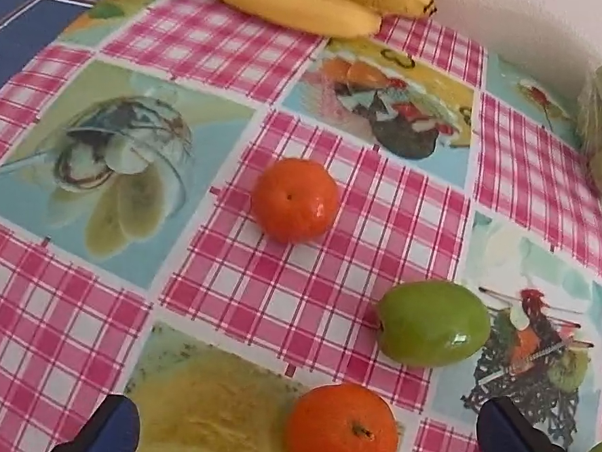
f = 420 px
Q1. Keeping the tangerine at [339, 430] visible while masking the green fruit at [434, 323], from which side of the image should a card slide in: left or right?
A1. right

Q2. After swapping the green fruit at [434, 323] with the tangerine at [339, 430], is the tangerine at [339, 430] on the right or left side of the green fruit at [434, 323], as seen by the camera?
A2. right

